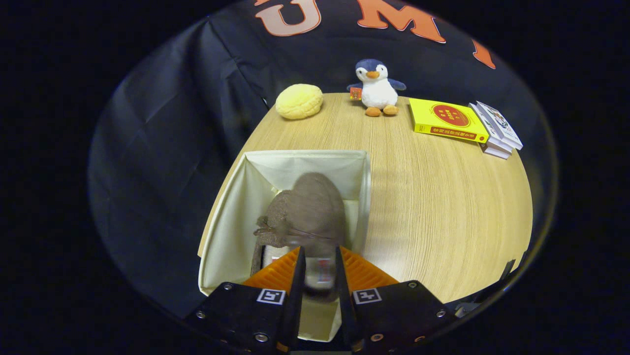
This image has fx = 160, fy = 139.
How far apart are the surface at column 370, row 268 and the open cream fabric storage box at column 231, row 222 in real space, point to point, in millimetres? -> 218
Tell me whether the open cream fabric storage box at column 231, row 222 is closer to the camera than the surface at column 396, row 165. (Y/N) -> Y.
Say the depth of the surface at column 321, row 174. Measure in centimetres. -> 24.3
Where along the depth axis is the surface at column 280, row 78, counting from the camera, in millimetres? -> 687
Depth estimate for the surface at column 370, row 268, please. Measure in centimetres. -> 9.9
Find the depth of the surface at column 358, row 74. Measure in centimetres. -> 37.9
